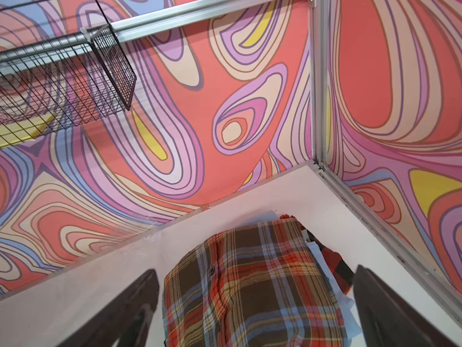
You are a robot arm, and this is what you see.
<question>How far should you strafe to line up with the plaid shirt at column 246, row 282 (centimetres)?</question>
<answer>Best guess: 2.2 centimetres to the left.</answer>
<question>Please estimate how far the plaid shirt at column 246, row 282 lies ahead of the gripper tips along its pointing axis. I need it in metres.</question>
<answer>Approx. 0.129 metres.</answer>
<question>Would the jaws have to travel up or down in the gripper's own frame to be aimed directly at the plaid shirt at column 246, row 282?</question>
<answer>Shift down.</answer>
